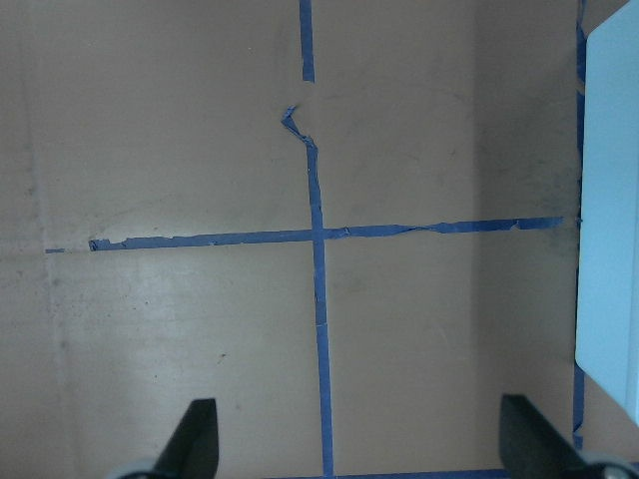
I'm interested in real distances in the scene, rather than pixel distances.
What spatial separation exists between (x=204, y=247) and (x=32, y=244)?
0.524 feet

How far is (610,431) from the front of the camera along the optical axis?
0.44 m

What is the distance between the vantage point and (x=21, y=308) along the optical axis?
0.43m

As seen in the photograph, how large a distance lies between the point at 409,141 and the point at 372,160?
36 millimetres

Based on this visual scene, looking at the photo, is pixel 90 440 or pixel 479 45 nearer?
pixel 479 45

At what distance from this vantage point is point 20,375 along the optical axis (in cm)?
44.1

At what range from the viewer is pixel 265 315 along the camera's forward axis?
0.43 meters

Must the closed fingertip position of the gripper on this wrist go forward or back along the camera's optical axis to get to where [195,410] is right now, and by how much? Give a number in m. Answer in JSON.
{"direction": "back", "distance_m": 0.025}

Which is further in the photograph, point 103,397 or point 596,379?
point 103,397

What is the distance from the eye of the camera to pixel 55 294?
43.1 centimetres

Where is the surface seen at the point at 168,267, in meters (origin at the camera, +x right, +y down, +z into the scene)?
(-0.145, 0.029, 0.425)

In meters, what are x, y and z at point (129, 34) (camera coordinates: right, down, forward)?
(-0.170, -0.176, 0.400)

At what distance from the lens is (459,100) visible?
1.319ft

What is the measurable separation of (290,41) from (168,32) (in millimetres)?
106

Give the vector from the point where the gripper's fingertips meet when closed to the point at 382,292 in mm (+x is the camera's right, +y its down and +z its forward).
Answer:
(42, -8, 266)

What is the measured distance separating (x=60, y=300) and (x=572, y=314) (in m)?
0.48

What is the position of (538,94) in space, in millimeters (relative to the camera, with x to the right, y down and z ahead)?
(185, -124, 401)

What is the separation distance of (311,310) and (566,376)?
24.8cm

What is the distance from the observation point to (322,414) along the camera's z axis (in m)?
0.44

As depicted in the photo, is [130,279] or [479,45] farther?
[130,279]

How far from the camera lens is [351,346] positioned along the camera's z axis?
0.43 meters

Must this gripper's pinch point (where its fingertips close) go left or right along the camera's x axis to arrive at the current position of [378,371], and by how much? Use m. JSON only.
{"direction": "right", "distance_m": 0.039}

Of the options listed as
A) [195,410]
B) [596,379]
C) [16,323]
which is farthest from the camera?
[16,323]

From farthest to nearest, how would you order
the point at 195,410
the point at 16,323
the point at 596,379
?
1. the point at 16,323
2. the point at 596,379
3. the point at 195,410

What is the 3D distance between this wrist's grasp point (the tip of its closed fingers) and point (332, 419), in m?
0.30

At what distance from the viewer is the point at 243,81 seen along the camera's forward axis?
0.40 meters

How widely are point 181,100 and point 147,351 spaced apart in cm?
23.5
